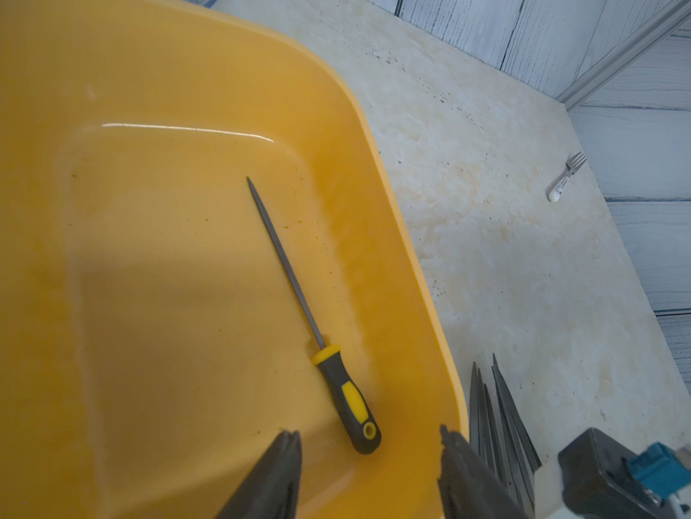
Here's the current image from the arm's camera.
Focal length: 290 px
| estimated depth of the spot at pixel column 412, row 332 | 6 in |
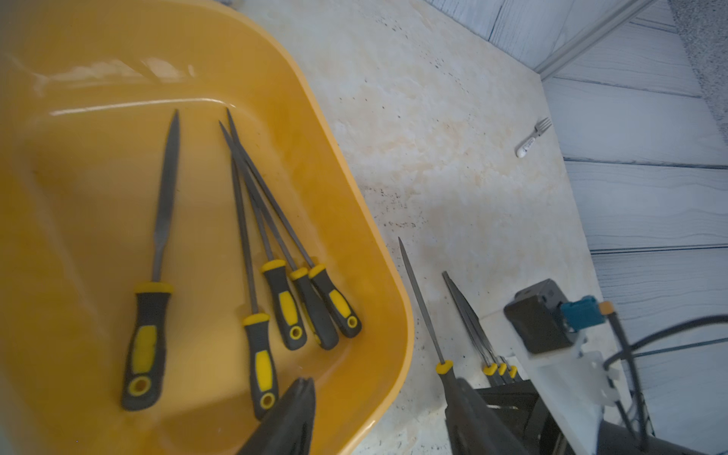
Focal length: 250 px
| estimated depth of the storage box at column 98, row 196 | 6 in |
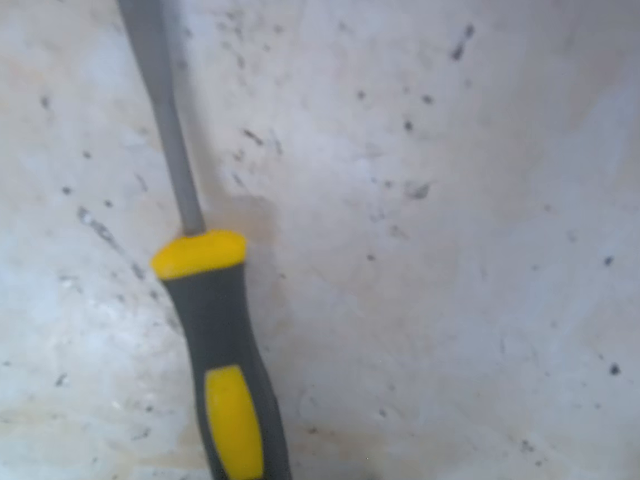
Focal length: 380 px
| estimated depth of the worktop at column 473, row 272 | 3 in |
